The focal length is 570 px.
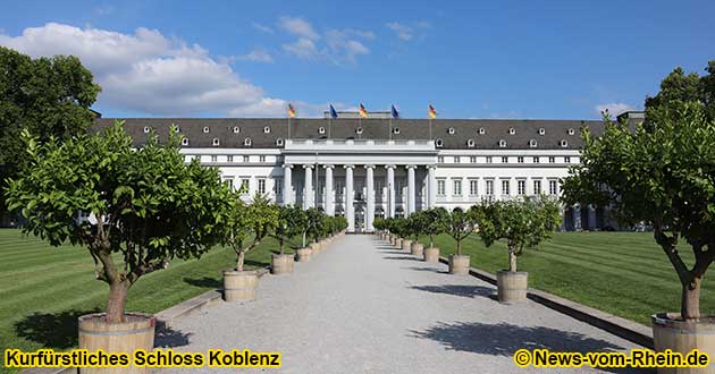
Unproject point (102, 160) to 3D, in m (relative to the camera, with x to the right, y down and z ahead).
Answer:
(-3.08, -0.32, 6.91)

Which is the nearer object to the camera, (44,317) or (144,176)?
(144,176)

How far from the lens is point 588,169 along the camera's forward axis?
820 centimetres

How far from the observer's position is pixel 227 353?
8.79 meters

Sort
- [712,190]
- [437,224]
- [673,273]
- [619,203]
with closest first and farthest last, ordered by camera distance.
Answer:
[712,190] < [619,203] < [673,273] < [437,224]

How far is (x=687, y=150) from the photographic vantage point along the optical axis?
6867 mm

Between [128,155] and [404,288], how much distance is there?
11714mm

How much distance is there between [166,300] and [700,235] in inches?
434

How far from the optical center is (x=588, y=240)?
4231 cm

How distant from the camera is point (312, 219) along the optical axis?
34.9m

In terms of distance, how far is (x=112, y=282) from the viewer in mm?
7512

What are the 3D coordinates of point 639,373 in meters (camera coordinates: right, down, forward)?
(3.77, 2.50, 7.63)

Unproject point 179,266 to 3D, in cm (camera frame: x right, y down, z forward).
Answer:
(-670, 302, 2155)

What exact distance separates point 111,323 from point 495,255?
25425 mm

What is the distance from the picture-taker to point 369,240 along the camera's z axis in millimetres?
58906

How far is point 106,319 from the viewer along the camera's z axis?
24.2 ft

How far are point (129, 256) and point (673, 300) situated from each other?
1179cm

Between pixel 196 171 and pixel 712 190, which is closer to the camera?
pixel 712 190

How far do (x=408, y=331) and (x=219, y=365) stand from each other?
12.5ft

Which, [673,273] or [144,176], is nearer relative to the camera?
[144,176]

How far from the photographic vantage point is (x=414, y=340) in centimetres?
975

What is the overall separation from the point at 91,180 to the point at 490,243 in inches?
485

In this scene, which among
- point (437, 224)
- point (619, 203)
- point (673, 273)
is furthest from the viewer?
point (437, 224)
